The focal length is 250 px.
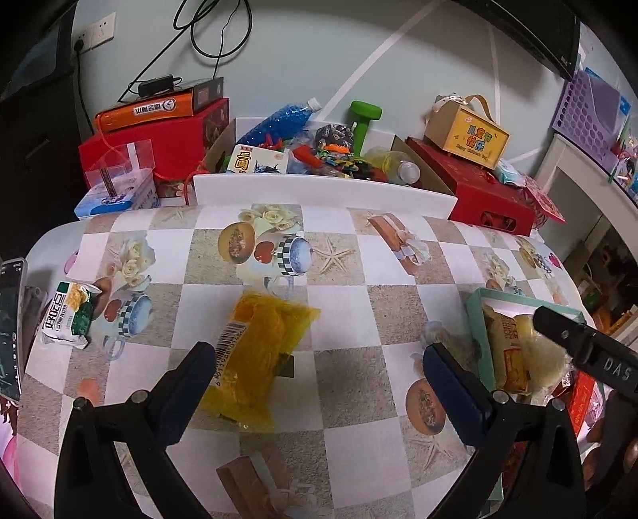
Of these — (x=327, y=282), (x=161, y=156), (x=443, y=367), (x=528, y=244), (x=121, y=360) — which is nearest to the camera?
(x=443, y=367)

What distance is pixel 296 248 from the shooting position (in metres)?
0.26

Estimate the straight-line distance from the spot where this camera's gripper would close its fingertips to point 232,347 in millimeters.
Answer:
56

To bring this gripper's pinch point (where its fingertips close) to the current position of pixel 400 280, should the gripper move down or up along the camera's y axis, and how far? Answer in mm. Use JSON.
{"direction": "up", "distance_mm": 29}

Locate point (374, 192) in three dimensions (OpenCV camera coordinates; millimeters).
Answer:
(80, -117, 329)

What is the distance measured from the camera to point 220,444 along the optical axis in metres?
0.14

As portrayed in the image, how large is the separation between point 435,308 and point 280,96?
54.4 cm

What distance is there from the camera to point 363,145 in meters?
0.56

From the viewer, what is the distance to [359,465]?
0.14 meters

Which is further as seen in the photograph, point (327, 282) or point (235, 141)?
point (235, 141)

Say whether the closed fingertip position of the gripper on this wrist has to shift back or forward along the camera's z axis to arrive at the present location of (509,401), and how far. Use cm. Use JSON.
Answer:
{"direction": "back", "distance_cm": 7.5}

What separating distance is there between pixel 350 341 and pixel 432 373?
0.391ft

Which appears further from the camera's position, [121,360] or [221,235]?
[221,235]

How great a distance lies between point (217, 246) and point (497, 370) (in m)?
0.31

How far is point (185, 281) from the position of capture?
0.22 meters

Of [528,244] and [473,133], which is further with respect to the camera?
[473,133]

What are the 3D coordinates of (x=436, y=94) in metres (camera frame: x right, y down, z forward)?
(0.304, -0.463, 0.451)

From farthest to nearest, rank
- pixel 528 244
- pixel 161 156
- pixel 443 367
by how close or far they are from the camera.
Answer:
pixel 528 244 > pixel 161 156 > pixel 443 367

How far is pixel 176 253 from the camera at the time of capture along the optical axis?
8.95 inches

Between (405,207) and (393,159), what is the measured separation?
0.15m

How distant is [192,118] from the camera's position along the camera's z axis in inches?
12.14

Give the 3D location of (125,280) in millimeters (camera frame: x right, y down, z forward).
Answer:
(-204, 6, 202)

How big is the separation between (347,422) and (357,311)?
0.10 m

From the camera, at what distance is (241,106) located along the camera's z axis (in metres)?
0.46

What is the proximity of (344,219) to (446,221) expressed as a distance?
0.18m

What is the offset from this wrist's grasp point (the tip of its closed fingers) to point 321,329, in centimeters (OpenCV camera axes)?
(0.3, 1.3, 8.2)

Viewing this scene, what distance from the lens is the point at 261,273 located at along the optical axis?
0.776ft
